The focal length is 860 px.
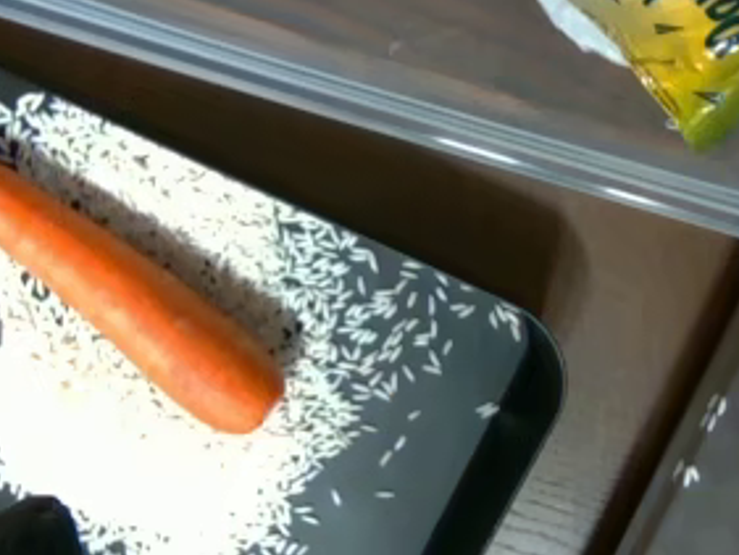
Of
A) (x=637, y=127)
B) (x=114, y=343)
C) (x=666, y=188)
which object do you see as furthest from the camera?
(x=114, y=343)

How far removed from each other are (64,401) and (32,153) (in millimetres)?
85

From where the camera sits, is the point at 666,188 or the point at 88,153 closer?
the point at 666,188

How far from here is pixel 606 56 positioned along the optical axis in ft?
0.806

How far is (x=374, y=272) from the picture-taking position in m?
0.284

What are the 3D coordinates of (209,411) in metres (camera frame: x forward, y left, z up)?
(0.275, 0.048, -0.041)

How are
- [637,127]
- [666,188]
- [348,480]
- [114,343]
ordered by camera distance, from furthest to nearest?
[348,480] > [114,343] > [637,127] > [666,188]

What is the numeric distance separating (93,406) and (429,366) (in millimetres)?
117

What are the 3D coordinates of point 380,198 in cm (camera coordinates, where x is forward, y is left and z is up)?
(28.2, -0.4, 2.6)

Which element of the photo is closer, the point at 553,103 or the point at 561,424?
the point at 553,103

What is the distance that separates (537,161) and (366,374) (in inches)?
5.34

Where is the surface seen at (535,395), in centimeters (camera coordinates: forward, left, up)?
(27.3, -5.4, -3.8)

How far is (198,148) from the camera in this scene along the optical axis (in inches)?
11.27

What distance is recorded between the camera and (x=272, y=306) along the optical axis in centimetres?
29.2

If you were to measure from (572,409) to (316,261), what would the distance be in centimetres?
10.0

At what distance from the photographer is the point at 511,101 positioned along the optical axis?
26.6 centimetres

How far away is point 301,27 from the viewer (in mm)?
271

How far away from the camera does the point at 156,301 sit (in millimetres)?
276

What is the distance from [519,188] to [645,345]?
0.069m

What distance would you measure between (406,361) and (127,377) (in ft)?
0.313

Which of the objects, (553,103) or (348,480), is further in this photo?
(348,480)

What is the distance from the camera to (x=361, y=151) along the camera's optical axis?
0.279m

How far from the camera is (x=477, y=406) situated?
291mm
